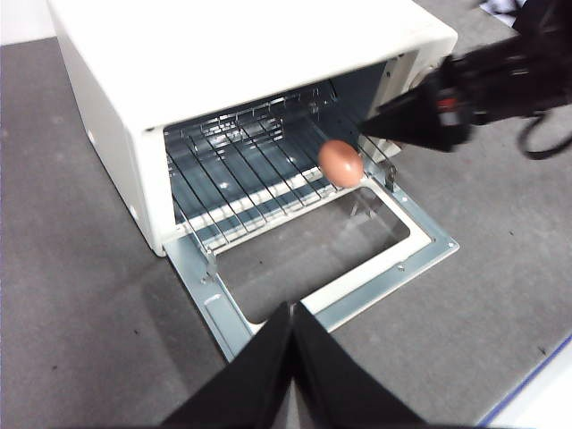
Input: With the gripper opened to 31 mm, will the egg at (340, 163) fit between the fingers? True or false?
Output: false
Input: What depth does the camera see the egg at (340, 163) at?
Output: It's about 45.6 cm away.
